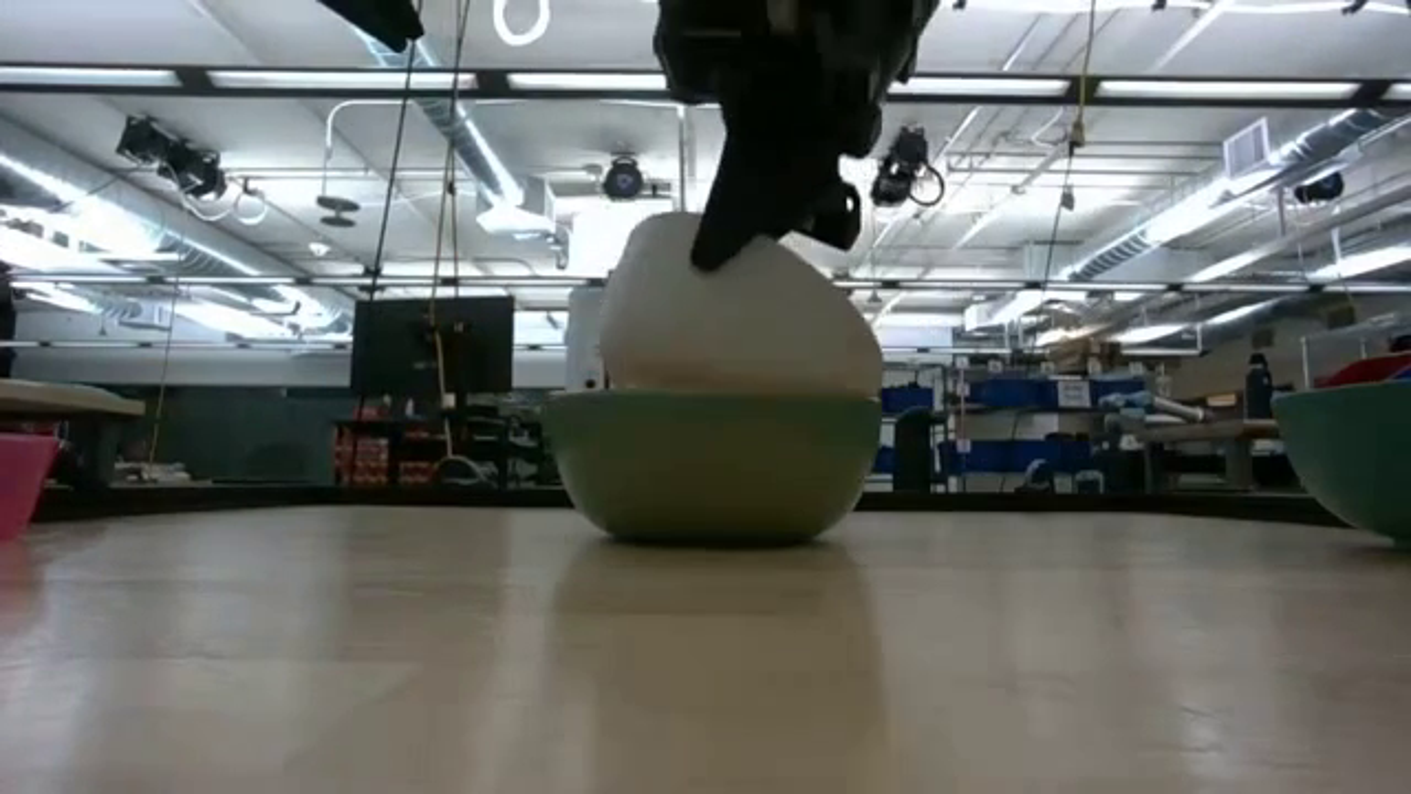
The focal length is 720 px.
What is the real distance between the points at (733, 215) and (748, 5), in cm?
9.6
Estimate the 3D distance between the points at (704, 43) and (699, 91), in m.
0.03
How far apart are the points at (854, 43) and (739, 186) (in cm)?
6.9
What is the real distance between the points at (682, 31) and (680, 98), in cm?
4.2
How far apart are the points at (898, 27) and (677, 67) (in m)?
0.10
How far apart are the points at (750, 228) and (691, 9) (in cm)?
10.7
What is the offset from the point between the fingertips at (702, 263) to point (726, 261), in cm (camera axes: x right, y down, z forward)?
1.0, -0.1, 0.2
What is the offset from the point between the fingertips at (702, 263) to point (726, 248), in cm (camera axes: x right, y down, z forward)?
1.0, -0.5, -0.7
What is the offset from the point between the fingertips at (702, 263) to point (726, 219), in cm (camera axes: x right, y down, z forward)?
1.0, -1.7, -0.7
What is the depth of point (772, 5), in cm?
26.4
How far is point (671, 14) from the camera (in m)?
0.33
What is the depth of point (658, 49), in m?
0.34
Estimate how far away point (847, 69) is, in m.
0.28
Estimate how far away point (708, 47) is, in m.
0.33
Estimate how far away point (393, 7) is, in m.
0.46
